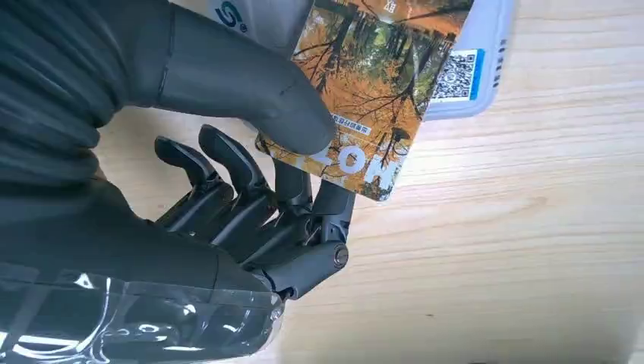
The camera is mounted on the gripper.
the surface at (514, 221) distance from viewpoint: 22.9 cm
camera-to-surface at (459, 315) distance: 28.0 cm
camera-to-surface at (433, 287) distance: 26.2 cm
